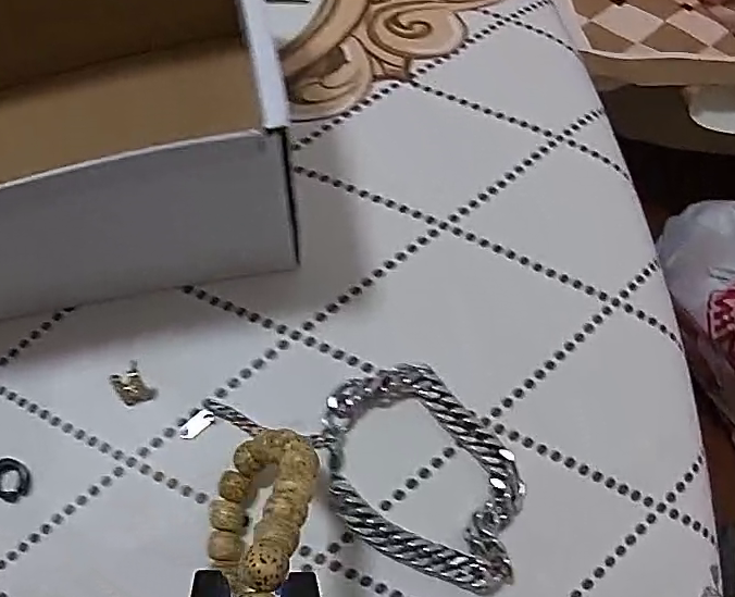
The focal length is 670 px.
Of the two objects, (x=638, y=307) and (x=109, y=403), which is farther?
(x=638, y=307)

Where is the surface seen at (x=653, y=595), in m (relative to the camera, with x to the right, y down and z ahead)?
(0.089, 0.083, 0.174)

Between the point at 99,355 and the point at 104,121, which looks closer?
the point at 99,355

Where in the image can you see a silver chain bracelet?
(422, 487)

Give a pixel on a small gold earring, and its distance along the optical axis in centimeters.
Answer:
(134, 386), 19.0 centimeters

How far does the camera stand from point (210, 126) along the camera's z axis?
23.5 cm

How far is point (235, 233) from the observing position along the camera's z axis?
18.7 centimetres

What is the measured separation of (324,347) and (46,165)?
0.419ft

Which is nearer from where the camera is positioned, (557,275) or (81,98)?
(557,275)

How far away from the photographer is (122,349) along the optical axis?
20.0cm

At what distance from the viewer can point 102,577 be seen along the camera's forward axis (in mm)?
168

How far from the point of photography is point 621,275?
8.60 inches

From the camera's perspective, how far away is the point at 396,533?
17.7 cm

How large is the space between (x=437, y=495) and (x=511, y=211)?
0.10 meters

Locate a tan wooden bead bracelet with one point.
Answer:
(259, 509)

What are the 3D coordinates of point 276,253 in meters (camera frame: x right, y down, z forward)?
(-0.027, -0.014, 0.202)

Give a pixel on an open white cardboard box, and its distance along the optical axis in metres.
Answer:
[41, 248], 0.172 metres

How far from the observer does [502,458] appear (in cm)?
18.9

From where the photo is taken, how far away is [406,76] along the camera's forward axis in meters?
0.25

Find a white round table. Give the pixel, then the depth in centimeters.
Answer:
(476, 226), 22.3 centimeters

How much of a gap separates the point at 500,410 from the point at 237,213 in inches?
3.73

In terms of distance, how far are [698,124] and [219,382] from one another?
588mm
